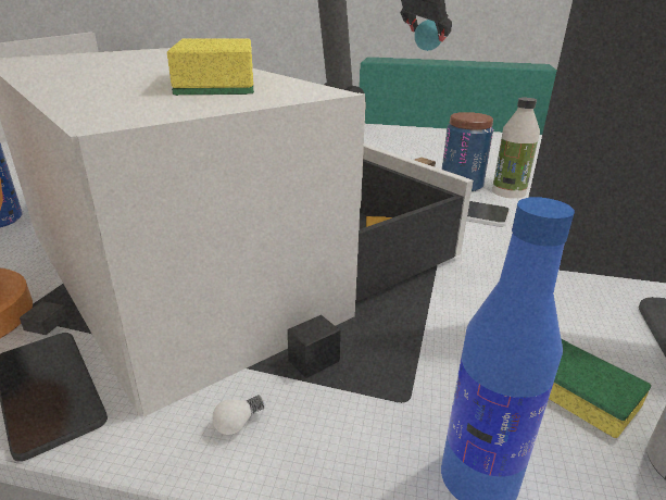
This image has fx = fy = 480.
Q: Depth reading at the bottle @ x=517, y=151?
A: roughly 33.9 inches
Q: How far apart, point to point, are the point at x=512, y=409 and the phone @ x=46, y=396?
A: roughly 15.7 inches
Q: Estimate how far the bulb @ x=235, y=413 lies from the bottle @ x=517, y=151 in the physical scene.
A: roughly 27.1 inches
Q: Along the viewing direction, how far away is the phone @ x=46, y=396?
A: roughly 17.3 inches
